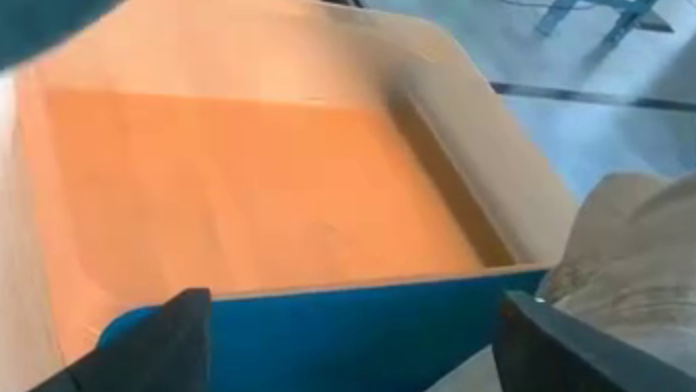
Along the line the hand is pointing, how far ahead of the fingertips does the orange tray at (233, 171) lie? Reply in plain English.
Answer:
In the pointing direction, the distance still to close between the jaws and the orange tray at (233, 171) is 240 millimeters.
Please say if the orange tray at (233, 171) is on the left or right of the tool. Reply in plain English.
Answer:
In this image, the orange tray at (233, 171) sits on the gripper's left.
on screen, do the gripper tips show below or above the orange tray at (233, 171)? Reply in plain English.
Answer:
In the picture, the gripper tips are below the orange tray at (233, 171).
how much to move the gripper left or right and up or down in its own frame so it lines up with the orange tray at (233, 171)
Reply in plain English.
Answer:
In the gripper's frame, pointing the fingers straight at the orange tray at (233, 171) calls for a shift of 42 millimeters to the left and 37 millimeters down.
